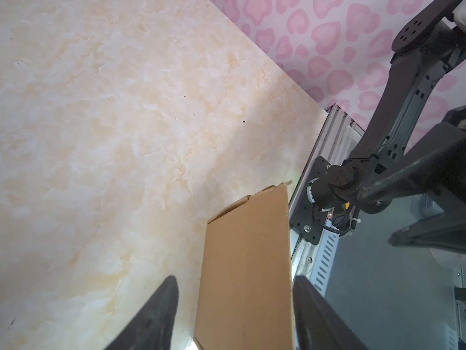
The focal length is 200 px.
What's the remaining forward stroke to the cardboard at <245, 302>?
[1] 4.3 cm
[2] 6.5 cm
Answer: [1] 4.3 cm
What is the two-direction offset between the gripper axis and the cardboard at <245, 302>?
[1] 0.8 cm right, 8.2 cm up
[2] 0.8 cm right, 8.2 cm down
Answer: [2] 0.8 cm right, 8.2 cm down
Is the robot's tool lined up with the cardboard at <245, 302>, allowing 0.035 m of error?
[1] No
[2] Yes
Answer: [1] No
